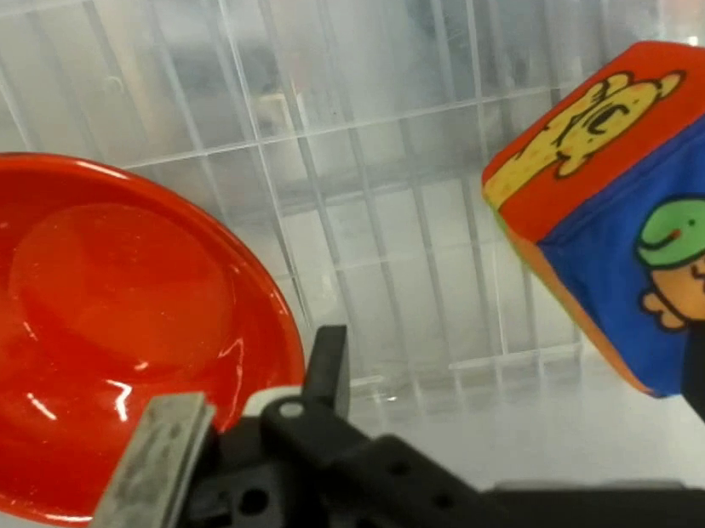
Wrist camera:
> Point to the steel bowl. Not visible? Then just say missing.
missing
